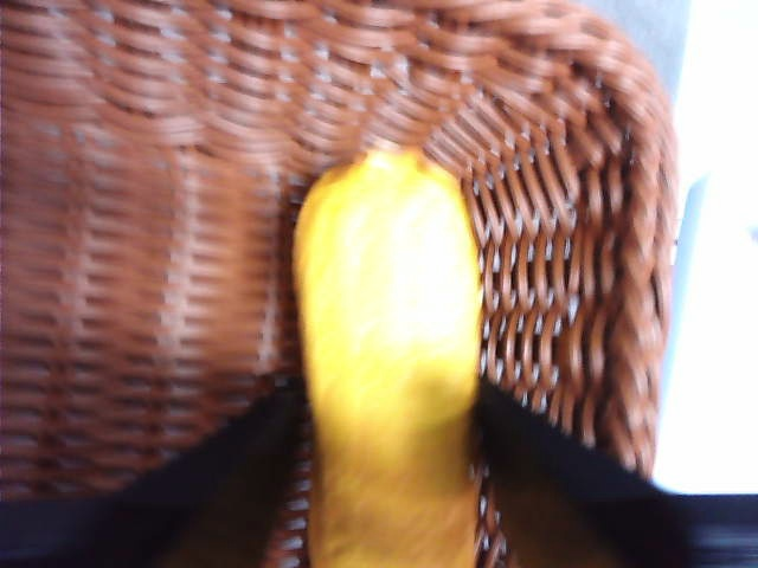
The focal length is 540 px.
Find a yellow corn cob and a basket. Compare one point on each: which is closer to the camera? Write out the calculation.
Yellow corn cob: at (390, 343), depth ~ 11.2 cm
Basket: at (143, 237), depth ~ 13.8 cm
Depths: 11.2 < 13.8
Closer to the camera: yellow corn cob
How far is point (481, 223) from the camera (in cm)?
16.1
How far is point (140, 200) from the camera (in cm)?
13.7
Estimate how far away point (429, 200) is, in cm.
11.7
